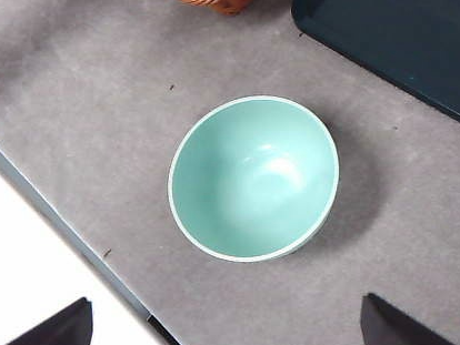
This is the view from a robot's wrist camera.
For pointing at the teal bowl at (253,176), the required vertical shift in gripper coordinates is down.
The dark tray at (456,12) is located 35.7 cm from the end effector's fingertips.
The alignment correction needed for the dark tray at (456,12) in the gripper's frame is 17.6 cm to the right and 6.0 cm up.
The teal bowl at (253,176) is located 27.3 cm from the end effector's fingertips.
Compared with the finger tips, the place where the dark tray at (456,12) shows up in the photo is higher.
